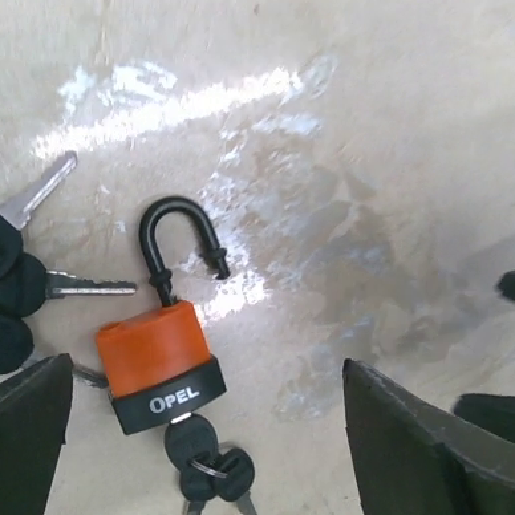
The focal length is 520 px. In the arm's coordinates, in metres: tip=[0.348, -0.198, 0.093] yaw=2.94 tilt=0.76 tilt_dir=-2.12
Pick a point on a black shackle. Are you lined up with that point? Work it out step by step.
Black shackle: pixel (213, 252)
Spot straight below the gripper: (164, 326)
Error right in the image ≈ 0.023 m
Error up in the image ≈ 0.028 m
Image right, in the arm's axes = (cos(yaw), sin(yaw)) = (cos(2.94), sin(2.94)) = (-0.980, 0.200)
Image up, in the arm's axes = (-sin(yaw), cos(yaw)) = (-0.200, -0.980)
Move = error right * image right + error up * image up = 0.023 * (-0.980, 0.200) + 0.028 * (-0.200, -0.980) = (-0.028, -0.023) m
Target = tip + move = (0.348, -0.198) + (-0.028, -0.023) = (0.320, -0.221) m
Length of the move = sqrt((-0.028)^2 + (-0.023)^2) = 0.036 m
Lined up (within 0.02 m)? 0.036 >= 0.02, so no
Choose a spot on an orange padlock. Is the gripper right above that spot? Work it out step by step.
Orange padlock: pixel (162, 370)
Spot straight below the gripper: (164, 326)
Error right in the image ≈ -0.001 m
Error up in the image ≈ -0.016 m
Image right, in the arm's axes = (cos(yaw), sin(yaw)) = (cos(2.94), sin(2.94)) = (-0.980, 0.200)
Image up, in the arm's axes = (-sin(yaw), cos(yaw)) = (-0.200, -0.980)
Move = error right * image right + error up * image up = -0.001 * (-0.980, 0.200) + (-0.016) * (-0.200, -0.980) = (0.004, 0.015) m
Target = tip + move = (0.348, -0.198) + (0.004, 0.015) = (0.352, -0.183) m
Length of the move = sqrt(0.004^2 + 0.015^2) = 0.016 m
Lined up (within 0.02 m)? 0.016 < 0.02, so yes
